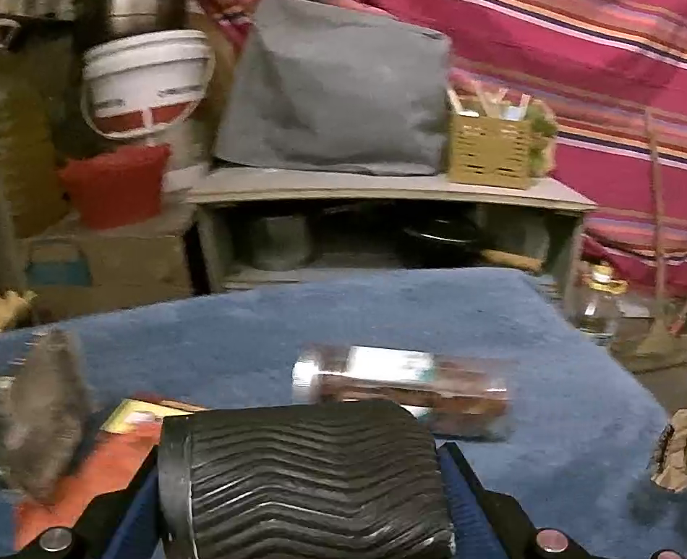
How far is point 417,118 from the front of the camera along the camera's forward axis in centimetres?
80.8

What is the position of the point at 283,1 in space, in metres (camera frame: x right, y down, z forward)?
(-0.107, -0.583, 0.797)

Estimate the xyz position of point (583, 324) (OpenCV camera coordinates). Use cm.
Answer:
(65.6, 10.2, 108.7)

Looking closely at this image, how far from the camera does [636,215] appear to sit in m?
1.219

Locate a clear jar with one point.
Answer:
(403,381)

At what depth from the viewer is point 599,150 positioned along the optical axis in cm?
115.9

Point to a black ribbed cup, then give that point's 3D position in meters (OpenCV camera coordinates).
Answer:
(304, 502), at (-0.008, 0.051, 0.092)

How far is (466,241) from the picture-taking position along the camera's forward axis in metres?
0.860

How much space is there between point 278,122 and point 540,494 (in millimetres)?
848

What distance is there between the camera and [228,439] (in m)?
0.104

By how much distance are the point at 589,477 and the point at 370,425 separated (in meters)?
0.239

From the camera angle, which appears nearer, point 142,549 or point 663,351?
point 142,549

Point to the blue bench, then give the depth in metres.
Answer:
[557, 385], 0.351 metres

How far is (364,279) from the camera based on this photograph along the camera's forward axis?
512 millimetres

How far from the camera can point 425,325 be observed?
436mm

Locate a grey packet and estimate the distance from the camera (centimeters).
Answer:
(47, 414), 25.2 centimeters

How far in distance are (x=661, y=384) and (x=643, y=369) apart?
3.30 inches

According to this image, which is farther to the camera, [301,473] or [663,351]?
[663,351]

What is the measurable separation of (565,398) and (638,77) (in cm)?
125.3

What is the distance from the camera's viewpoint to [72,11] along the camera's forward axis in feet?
2.554

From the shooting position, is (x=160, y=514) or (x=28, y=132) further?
(x=28, y=132)
